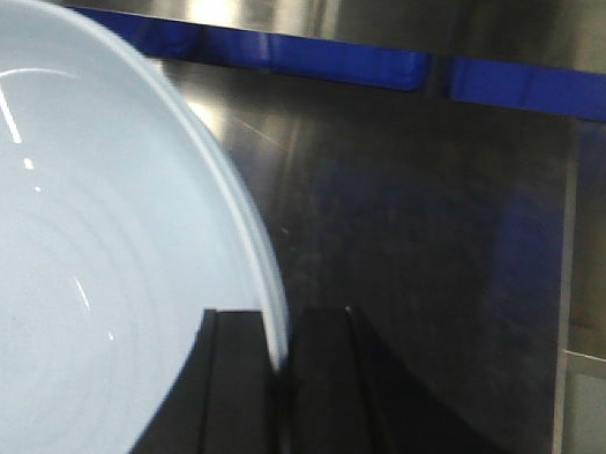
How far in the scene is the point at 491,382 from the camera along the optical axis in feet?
1.11

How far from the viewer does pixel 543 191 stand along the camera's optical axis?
1.351 ft

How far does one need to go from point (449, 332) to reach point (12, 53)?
293 mm

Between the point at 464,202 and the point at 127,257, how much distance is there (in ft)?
1.00

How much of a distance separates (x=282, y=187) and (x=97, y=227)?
277 millimetres

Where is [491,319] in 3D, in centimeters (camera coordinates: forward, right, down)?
(36.1, 11.5, 5.6)

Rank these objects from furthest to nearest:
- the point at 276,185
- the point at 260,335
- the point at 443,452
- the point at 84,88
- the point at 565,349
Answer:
the point at 276,185, the point at 565,349, the point at 84,88, the point at 260,335, the point at 443,452

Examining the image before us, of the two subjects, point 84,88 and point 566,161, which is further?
point 566,161

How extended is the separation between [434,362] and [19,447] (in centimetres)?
24.5

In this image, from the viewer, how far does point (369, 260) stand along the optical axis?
39.1 centimetres

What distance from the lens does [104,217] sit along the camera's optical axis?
0.15 m

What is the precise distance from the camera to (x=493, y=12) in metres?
0.39

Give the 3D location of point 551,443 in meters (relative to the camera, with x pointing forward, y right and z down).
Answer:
(0.319, 0.131, 0.114)

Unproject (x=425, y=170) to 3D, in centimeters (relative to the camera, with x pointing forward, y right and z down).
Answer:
(42.9, 9.1, -4.3)

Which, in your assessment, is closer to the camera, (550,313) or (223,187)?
(223,187)

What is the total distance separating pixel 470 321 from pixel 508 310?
0.03 meters

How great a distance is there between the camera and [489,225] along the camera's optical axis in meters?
0.40

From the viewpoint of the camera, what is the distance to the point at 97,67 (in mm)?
132

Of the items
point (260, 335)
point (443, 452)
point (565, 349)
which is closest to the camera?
point (443, 452)

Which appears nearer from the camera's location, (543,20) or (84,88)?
(84,88)

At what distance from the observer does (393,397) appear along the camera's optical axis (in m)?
0.09

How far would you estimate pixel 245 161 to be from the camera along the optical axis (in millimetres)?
443
